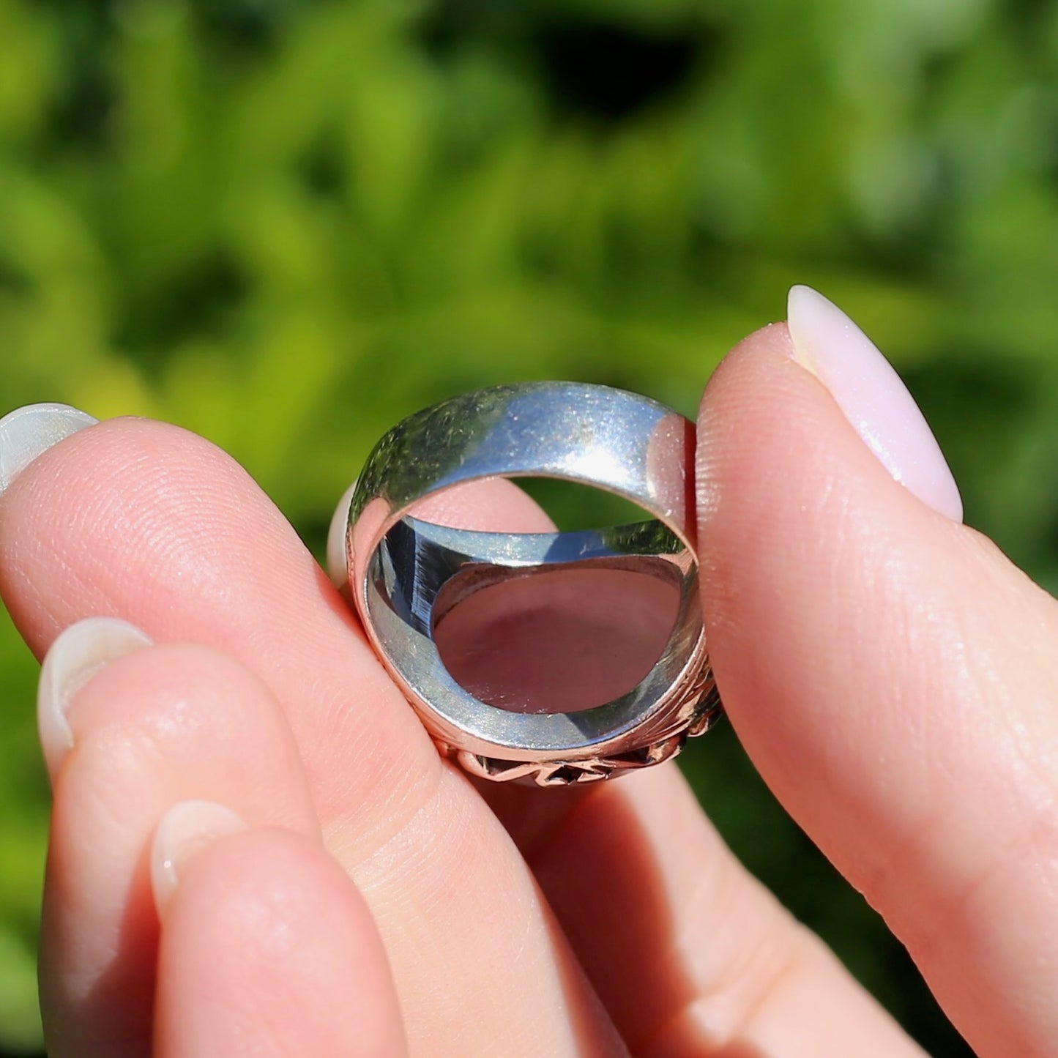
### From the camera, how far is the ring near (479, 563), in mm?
I'd estimate 118 mm.

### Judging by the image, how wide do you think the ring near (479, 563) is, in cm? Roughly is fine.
Around 2 cm, I'd say.

